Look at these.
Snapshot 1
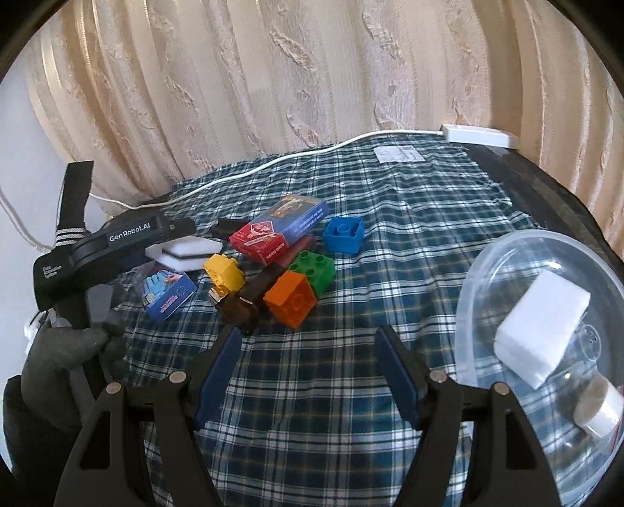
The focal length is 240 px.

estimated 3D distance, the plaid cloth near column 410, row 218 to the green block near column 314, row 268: 13cm
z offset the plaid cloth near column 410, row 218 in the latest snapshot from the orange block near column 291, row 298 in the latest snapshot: 7cm
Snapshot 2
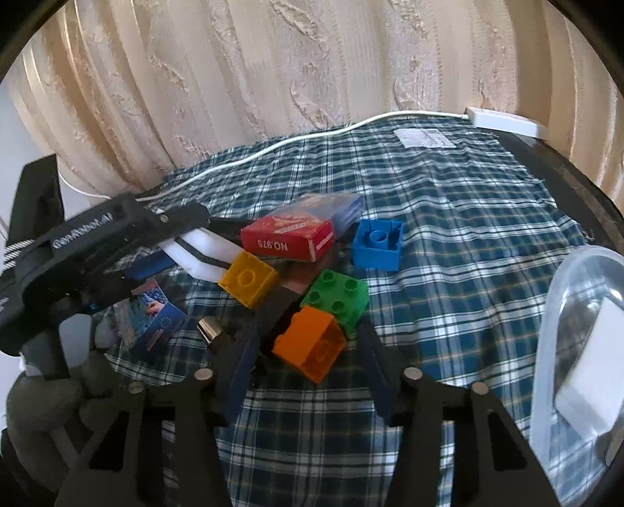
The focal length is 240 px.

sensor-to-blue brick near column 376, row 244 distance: 16cm
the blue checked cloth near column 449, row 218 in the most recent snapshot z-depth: 18cm
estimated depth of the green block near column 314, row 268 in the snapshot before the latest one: 20cm
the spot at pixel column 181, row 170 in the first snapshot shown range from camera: 50cm
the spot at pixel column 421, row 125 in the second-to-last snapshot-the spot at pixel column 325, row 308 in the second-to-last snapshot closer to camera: the spot at pixel column 325, row 308 in the second-to-last snapshot
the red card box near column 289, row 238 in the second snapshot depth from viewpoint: 15cm
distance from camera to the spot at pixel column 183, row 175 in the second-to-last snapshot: 52cm
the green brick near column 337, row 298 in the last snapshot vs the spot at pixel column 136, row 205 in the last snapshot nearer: the spot at pixel column 136, row 205 in the last snapshot
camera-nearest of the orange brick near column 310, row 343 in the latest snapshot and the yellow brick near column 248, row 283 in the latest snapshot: the orange brick
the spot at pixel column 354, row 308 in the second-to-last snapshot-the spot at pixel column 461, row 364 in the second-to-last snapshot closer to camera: the spot at pixel column 461, row 364 in the second-to-last snapshot
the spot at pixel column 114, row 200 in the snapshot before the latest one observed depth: 53cm
